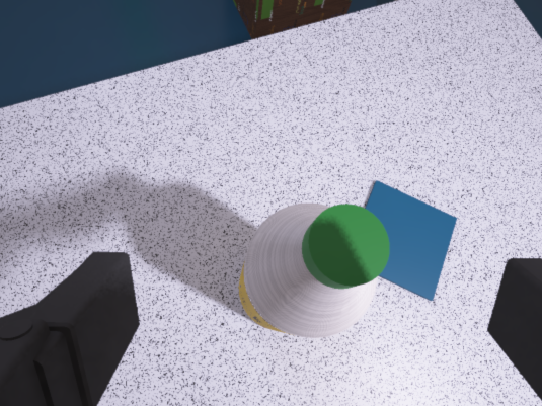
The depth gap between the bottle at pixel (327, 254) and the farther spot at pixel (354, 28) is 292 millimetres.
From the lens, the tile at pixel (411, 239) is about 345 millimetres away.
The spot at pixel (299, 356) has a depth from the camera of 306 millimetres.
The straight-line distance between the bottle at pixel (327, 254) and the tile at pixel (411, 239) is 245 millimetres.
